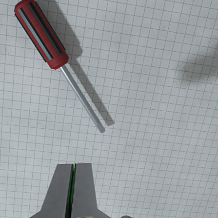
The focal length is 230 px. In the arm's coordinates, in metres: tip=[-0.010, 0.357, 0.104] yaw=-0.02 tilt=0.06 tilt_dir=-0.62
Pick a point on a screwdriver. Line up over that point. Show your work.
Screwdriver: pixel (49, 47)
Where the gripper would land: (75, 112)
Offset right in the image ≈ -0.018 m
Offset up in the image ≈ 0.067 m
Image right, in the arm's axes = (cos(yaw), sin(yaw)) = (cos(-0.02), sin(-0.02)) = (1.000, -0.020)
Image up, in the arm's axes = (-sin(yaw), cos(yaw)) = (0.020, 1.000)
Move = offset right × image right + offset up × image up = -0.018 × (1.000, -0.020) + 0.067 × (0.020, 1.000) = (-0.017, 0.067) m
Goal = tip + move = (-0.010, 0.357) + (-0.017, 0.067) = (-0.027, 0.424) m
Length of the move = √((-0.017)² + 0.067²) = 0.069 m
Lined up already (within 0.02 m)? 0.069 ≥ 0.02, so no
